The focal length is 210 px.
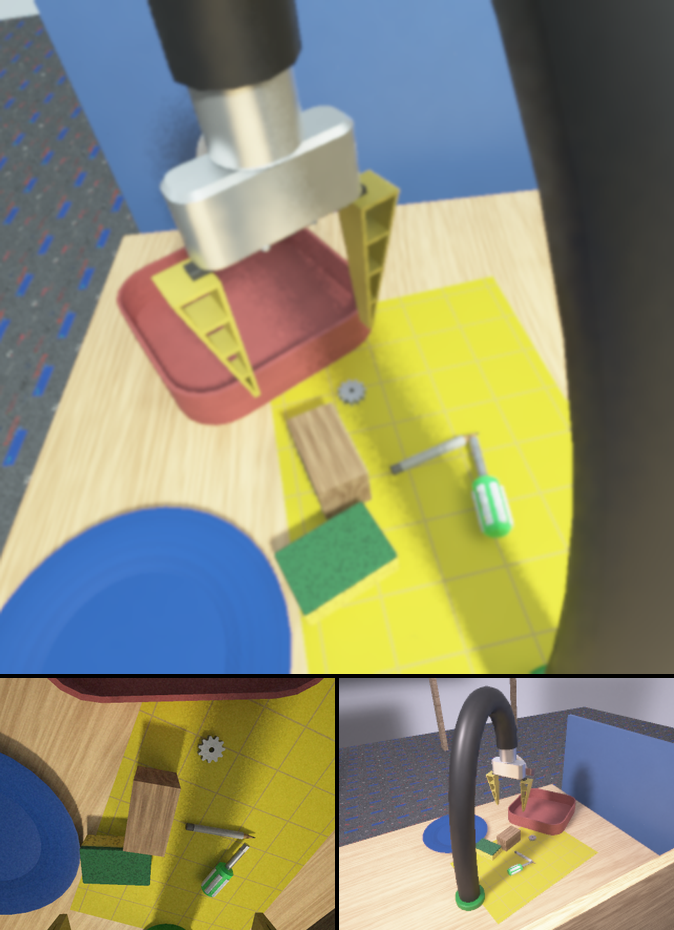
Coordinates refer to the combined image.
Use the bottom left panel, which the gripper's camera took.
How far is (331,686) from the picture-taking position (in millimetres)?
222

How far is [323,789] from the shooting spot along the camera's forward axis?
274 mm

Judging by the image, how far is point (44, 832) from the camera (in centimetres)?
27.6

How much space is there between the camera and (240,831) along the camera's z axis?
296 mm

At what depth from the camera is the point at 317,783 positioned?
271 millimetres

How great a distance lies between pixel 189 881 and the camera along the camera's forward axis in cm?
33.2

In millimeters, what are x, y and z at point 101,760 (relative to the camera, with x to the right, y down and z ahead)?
(-77, -51, 245)

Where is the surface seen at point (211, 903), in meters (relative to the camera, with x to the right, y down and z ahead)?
(0.071, 0.159, 0.355)

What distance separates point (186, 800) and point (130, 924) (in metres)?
0.243

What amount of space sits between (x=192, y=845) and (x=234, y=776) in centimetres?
11.1

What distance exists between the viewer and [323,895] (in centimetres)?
35.8

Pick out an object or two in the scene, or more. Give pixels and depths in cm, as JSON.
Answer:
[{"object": "screwdriver", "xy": [221, 873], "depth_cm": 29.8}, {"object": "sponge", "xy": [113, 862], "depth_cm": 27.1}, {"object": "gear", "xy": [213, 751], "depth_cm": 23.8}, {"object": "block", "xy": [151, 811], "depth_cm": 21.8}, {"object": "pen", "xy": [217, 831], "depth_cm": 28.4}]

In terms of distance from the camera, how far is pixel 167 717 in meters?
0.228
